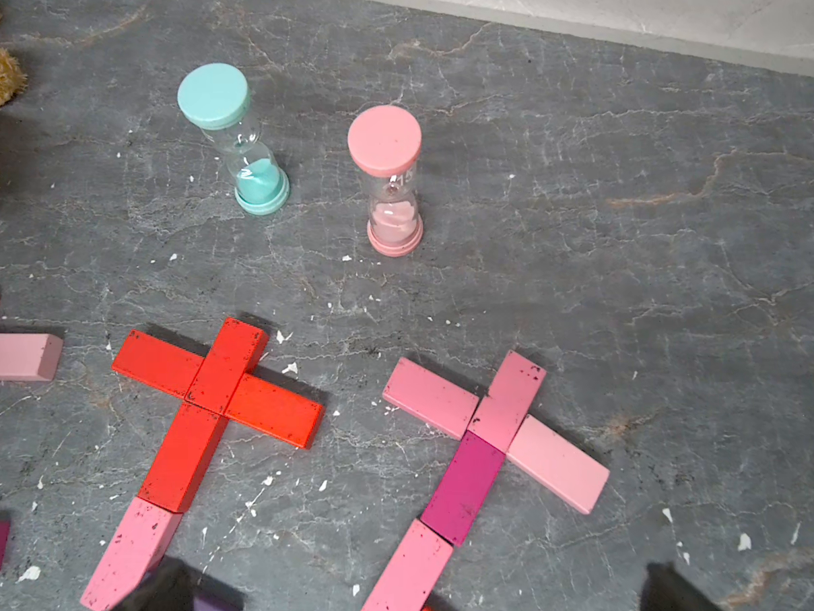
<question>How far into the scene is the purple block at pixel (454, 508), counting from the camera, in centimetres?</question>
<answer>Approximately 28.0 centimetres.</answer>
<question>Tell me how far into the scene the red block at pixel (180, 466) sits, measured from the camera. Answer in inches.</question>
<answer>About 11.4 inches.</answer>
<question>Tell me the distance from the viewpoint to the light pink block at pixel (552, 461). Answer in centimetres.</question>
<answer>28.7 centimetres from the camera.</answer>
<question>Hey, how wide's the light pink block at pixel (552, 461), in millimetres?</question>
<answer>Just about 30 millimetres.</answer>
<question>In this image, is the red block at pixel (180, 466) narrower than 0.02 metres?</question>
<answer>no</answer>
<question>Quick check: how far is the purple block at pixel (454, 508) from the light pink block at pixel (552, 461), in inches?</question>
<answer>Roughly 2.7 inches.</answer>
